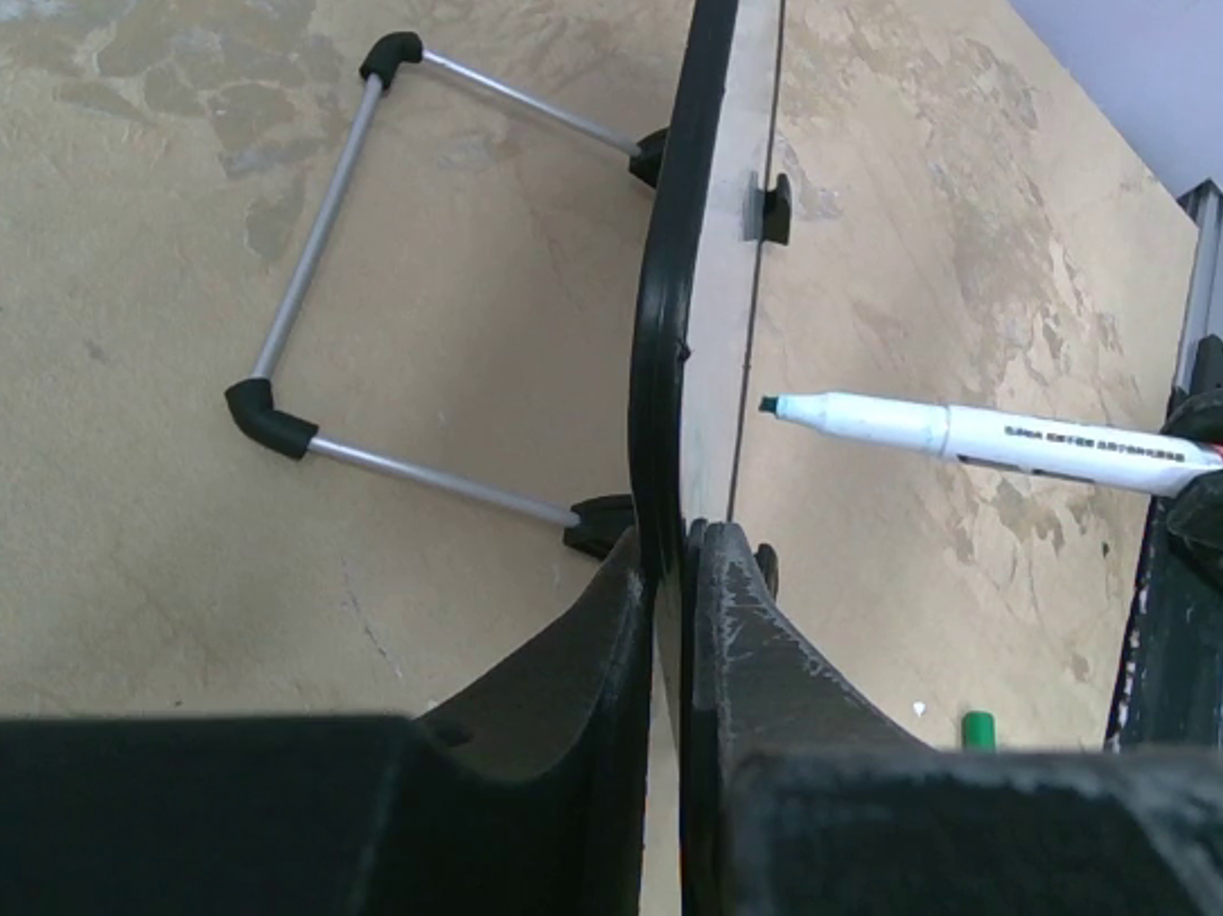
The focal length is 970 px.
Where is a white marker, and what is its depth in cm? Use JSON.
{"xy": [1023, 443], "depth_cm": 16.4}
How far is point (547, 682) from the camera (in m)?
0.087
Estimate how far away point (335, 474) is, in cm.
26.7
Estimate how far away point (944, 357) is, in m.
0.466
